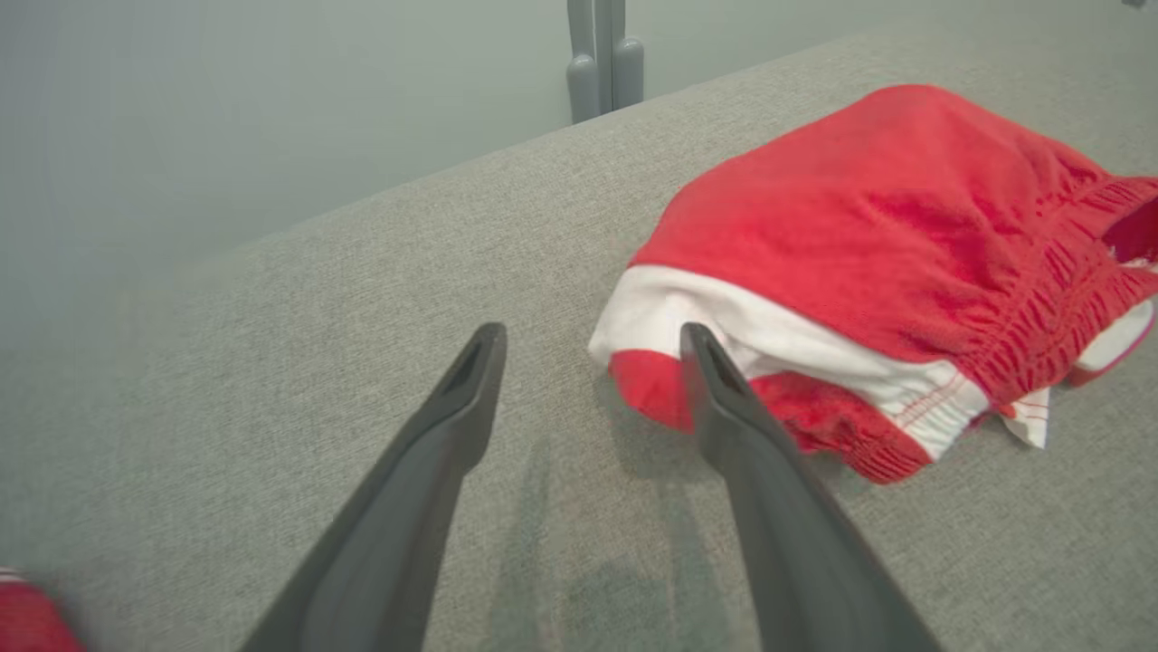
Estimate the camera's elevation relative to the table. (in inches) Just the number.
7.0
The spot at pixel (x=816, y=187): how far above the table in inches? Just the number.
3.5
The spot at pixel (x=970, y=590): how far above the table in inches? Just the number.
0.0
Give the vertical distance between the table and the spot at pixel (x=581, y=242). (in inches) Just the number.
0.0
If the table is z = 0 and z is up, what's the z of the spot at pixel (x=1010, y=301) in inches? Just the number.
2.8
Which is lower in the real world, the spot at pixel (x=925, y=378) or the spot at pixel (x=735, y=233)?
spot at pixel (x=925, y=378)
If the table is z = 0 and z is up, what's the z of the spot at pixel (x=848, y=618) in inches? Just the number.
4.3
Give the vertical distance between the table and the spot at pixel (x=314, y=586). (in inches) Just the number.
4.6
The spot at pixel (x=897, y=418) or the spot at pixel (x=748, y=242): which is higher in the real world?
spot at pixel (x=748, y=242)
